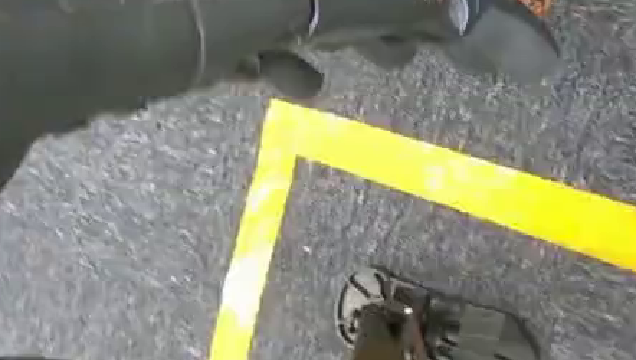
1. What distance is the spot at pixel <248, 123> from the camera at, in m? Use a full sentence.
The estimated depth of the spot at pixel <248, 123> from the camera is 0.830 m.
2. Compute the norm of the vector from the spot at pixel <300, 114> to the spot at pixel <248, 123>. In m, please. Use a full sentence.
The spot at pixel <300, 114> and the spot at pixel <248, 123> are 0.086 m apart.
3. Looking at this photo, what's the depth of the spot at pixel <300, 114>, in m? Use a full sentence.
The estimated depth of the spot at pixel <300, 114> from the camera is 0.777 m.
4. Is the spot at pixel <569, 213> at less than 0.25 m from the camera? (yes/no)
No
